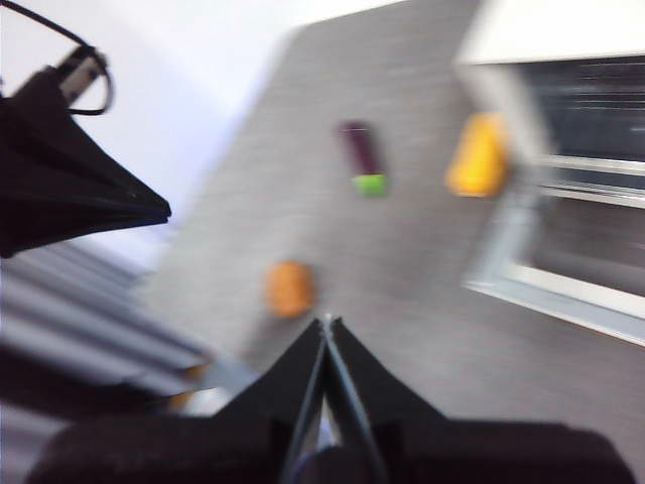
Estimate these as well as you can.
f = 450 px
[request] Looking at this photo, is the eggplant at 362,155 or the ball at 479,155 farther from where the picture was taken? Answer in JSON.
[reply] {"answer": "eggplant"}
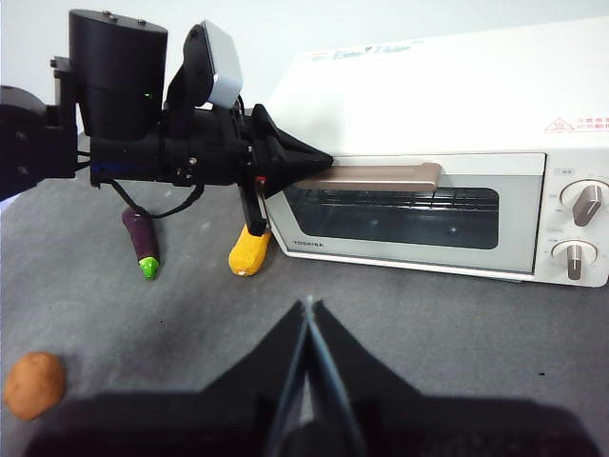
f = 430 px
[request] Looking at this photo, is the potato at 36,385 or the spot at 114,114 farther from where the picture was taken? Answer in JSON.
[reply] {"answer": "potato at 36,385"}
